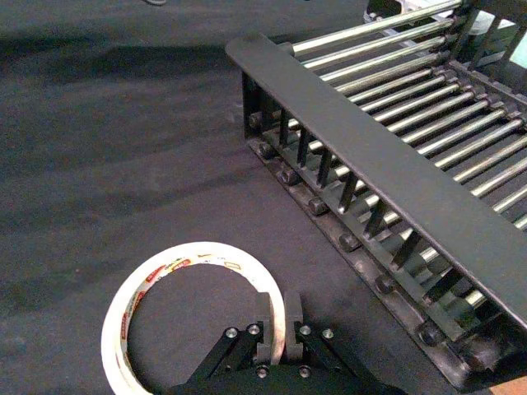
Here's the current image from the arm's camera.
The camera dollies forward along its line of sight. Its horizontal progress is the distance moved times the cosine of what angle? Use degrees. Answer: 49
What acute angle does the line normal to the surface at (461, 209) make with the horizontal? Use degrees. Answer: 89
